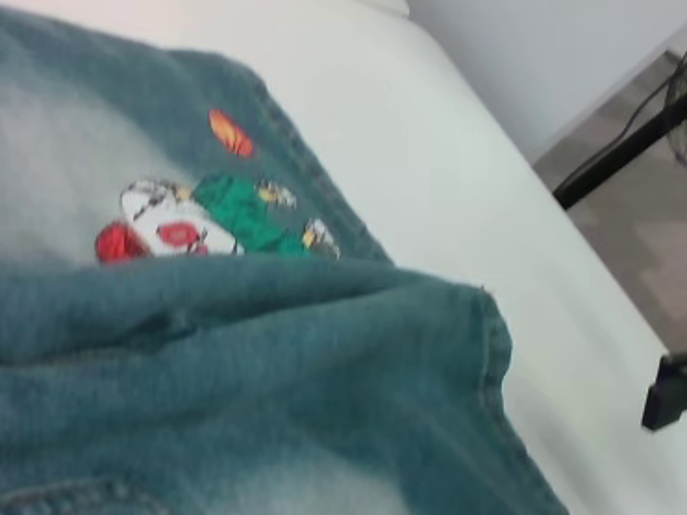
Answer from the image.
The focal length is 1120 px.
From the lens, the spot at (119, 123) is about 46 centimeters away.
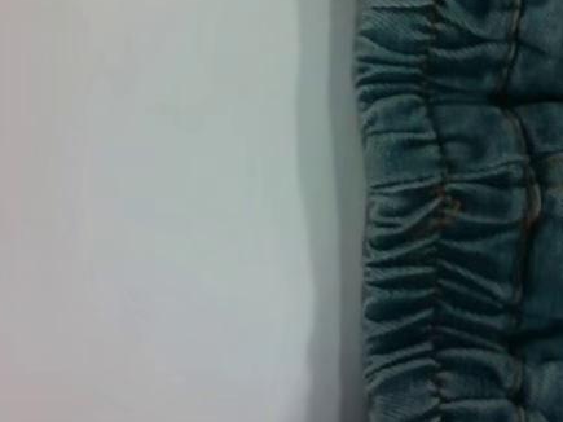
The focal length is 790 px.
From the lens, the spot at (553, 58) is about 22 centimeters away.
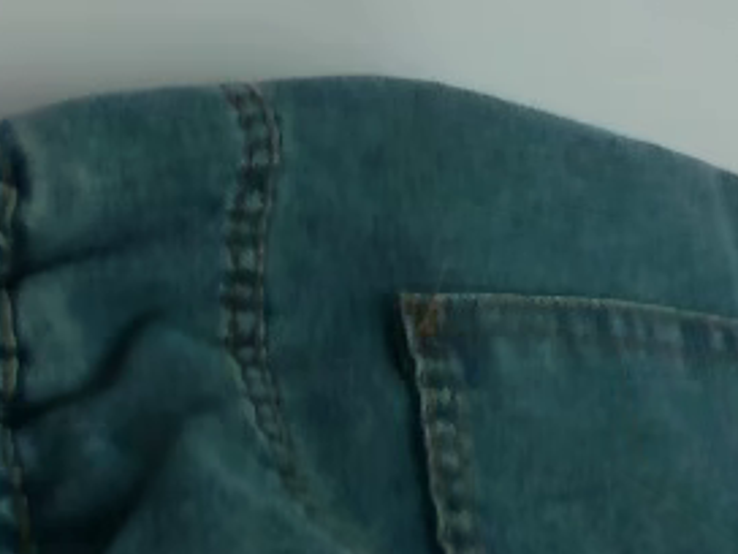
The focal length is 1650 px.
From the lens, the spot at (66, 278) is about 27 centimeters away.
